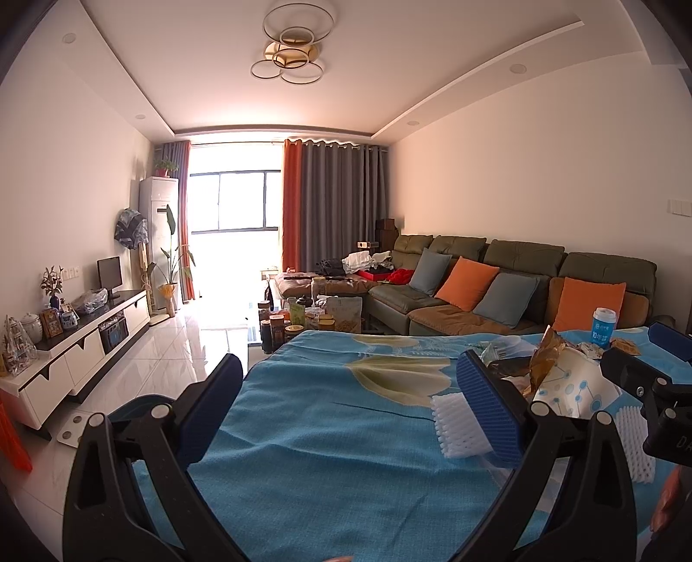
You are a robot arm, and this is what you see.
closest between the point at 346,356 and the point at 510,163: the point at 346,356
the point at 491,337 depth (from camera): 0.5 metres
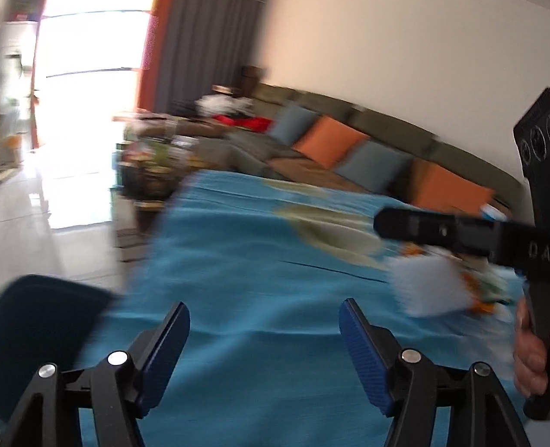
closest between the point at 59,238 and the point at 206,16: the point at 59,238
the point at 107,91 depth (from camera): 2.9 metres
